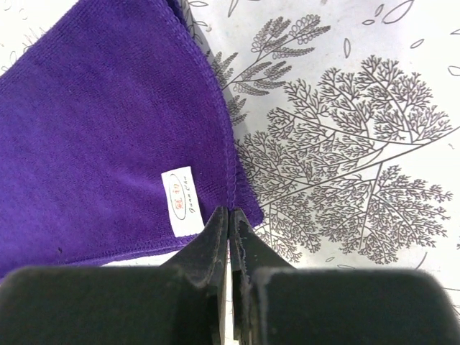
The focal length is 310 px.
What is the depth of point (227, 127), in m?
0.157
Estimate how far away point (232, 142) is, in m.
0.160
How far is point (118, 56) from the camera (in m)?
0.158
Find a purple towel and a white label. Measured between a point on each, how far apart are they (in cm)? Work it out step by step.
Purple towel: pixel (102, 114), depth ≈ 17.8 cm
White label: pixel (182, 201), depth ≈ 18.0 cm
Offset across the image ≈ 6.8 cm
Depth offset = 18.0 - 17.8 = 0.2 cm
Straight-line distance = √(offset across the image² + depth offset²) = √(6.8² + 0.2²) = 6.8 cm
